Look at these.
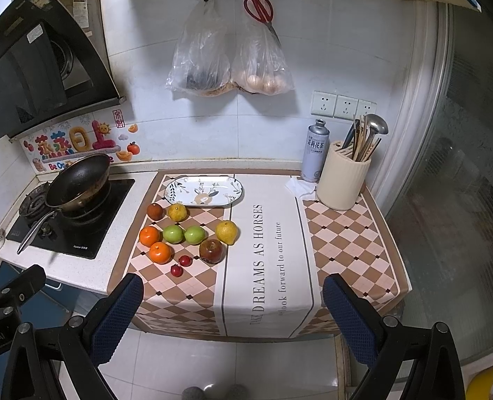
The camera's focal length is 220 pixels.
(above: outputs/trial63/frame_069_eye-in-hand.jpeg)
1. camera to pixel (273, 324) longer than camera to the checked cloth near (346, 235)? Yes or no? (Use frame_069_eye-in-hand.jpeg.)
No.
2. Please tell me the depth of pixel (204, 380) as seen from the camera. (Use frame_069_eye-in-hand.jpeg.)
33.6 inches.
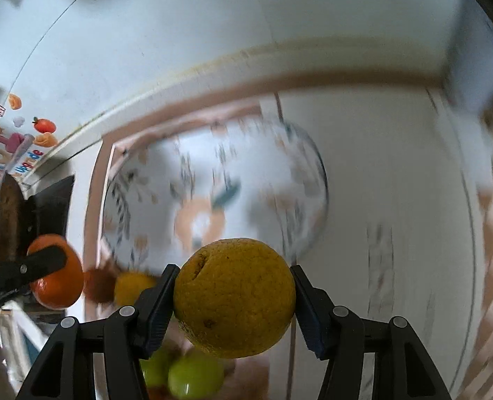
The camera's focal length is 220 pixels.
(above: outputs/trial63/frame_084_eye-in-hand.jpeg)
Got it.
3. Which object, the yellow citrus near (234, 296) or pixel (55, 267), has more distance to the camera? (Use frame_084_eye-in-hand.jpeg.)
Pixel (55, 267).
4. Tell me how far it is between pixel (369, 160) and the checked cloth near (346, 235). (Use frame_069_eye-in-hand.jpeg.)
9.8 inches.
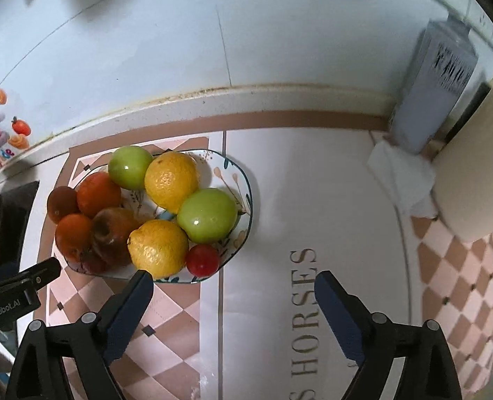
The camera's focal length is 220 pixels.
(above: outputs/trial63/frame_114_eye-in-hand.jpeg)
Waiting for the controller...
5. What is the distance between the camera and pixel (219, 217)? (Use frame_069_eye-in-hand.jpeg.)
27.3 inches.
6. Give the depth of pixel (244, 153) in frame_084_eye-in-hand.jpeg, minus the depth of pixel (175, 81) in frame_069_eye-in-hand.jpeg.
-11.4 inches.
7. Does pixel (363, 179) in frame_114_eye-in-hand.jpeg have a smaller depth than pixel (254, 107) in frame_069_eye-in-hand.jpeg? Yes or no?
Yes.
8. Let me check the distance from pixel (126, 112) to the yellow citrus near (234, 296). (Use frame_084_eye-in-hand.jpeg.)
13.4 inches.
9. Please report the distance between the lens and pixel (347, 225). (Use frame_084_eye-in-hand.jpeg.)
7.5 inches.
